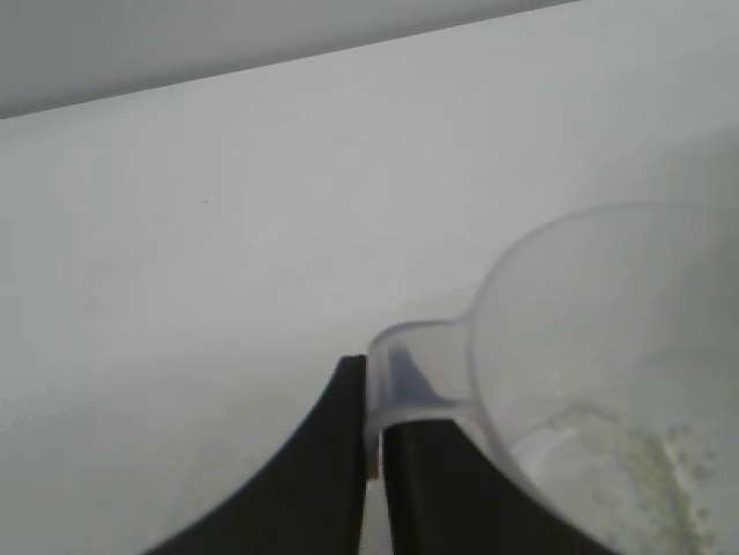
depth reading for point (239, 150): 271 mm
straight-line distance point (239, 150) to point (610, 468): 198 mm
farther object (point (99, 491) | point (218, 121)): point (218, 121)
viewer distance to point (610, 468): 156 mm
closer to viewer point (370, 448) vs point (179, 157): point (370, 448)
